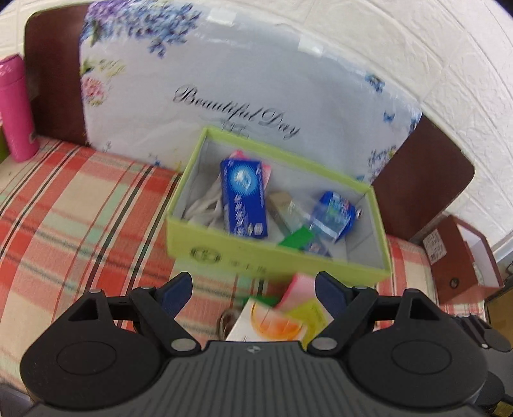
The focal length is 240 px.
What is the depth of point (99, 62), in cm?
21.5
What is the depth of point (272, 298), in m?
0.28
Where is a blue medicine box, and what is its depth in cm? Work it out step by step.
Pixel: (244, 199)
Endpoints: (220, 199), (264, 196)
Span in the image = √((264 - 220)² + (199 - 196)²) = 44 px
Physical span ≈ 5.9 cm
Depth = focal length · physical span / span in the image = 240 · 5.9 / 44 = 32.2 cm
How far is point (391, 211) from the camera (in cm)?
39.8
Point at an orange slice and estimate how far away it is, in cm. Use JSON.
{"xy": [273, 324], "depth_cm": 20.5}
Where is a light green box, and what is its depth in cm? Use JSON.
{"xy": [224, 253], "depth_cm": 24.9}
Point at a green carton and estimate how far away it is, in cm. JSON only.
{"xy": [297, 239], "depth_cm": 27.6}
